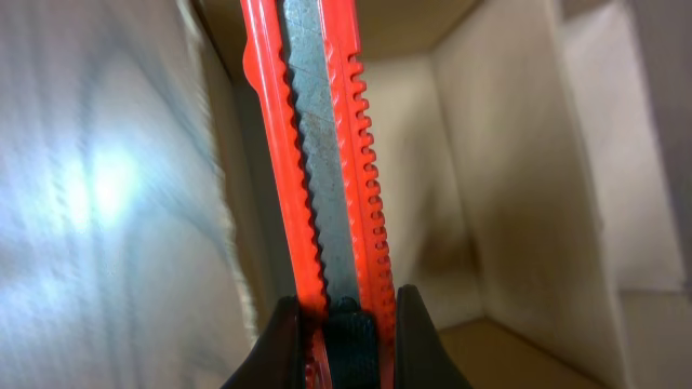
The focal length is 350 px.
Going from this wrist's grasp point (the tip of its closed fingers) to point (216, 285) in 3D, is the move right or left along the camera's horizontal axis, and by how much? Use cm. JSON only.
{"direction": "left", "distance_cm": 7.6}

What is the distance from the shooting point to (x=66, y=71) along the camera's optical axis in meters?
0.20

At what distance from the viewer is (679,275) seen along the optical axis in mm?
263

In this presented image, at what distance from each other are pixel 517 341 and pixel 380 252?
17.2 centimetres

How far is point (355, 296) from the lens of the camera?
86mm

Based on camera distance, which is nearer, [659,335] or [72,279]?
[72,279]

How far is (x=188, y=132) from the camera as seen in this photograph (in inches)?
8.36

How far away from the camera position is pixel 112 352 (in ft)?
0.66

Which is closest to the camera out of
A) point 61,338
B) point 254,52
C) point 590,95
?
point 254,52

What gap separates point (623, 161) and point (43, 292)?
39.1 centimetres

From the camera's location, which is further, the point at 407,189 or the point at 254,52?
the point at 407,189

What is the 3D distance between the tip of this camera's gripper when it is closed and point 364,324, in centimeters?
2.4

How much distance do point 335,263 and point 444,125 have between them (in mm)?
178

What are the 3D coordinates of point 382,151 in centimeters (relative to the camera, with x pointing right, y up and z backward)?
(2.6, 2.7, -22.8)

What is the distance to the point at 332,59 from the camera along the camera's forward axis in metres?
0.08

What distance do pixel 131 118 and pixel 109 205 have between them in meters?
0.05

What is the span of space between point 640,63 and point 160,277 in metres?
0.37

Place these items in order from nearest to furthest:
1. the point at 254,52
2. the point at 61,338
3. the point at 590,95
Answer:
the point at 254,52 < the point at 61,338 < the point at 590,95

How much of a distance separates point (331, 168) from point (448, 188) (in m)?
0.17

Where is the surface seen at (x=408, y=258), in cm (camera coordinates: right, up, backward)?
(4.2, -4.3, -22.8)

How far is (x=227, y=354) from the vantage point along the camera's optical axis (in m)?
0.21

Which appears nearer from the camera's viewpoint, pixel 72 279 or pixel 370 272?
pixel 370 272

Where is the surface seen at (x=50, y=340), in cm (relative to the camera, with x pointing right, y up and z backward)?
(-16.6, -8.4, -19.7)

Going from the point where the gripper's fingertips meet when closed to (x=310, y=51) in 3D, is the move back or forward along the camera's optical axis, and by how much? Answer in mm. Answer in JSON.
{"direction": "back", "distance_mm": 18}

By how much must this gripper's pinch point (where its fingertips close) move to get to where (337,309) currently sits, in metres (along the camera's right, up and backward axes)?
(-0.001, 0.007, 0.010)

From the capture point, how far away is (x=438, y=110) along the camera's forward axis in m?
0.23

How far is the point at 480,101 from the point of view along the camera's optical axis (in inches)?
7.91
